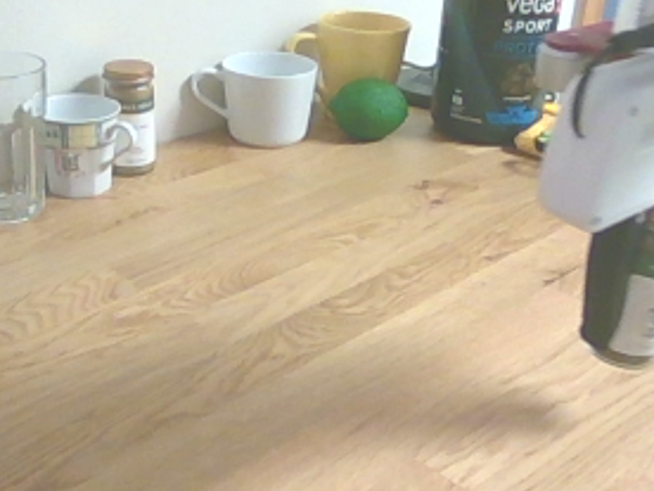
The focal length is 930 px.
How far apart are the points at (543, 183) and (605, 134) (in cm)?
4.4
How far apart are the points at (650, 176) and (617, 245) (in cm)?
5.4
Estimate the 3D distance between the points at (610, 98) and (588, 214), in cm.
5.9
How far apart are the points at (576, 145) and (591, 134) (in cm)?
1.0
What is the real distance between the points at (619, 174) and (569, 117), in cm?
3.8
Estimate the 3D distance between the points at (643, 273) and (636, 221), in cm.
8.8
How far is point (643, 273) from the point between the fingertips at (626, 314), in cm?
2.9
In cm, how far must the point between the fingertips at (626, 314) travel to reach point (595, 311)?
3.2
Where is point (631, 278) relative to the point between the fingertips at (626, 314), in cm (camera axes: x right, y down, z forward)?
-1.3, -2.5, -4.2
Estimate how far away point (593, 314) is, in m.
0.555
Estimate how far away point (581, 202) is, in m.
0.455
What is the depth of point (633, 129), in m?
0.449
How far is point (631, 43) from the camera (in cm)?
44.2
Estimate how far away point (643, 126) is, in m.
0.459
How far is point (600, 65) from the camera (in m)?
0.436
